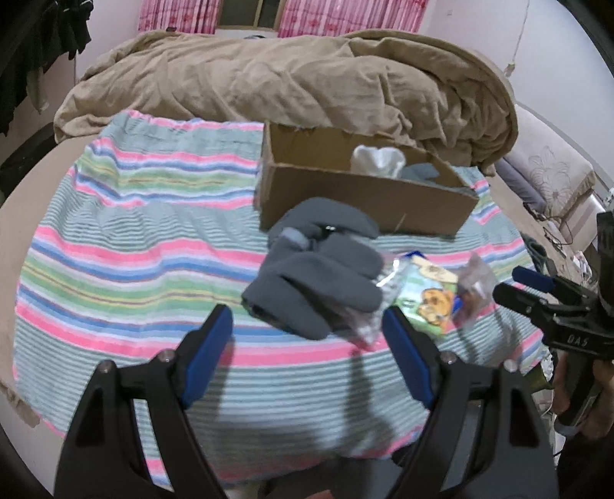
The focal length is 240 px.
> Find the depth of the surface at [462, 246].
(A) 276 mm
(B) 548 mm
A
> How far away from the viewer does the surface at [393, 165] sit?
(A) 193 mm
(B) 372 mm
A
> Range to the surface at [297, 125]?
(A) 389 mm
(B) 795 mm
A
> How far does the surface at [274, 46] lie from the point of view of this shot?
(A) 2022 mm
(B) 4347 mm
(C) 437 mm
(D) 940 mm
C
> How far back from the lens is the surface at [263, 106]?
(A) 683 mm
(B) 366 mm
B
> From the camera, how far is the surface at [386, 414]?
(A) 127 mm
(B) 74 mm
A
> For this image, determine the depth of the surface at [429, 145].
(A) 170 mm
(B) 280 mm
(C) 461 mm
C
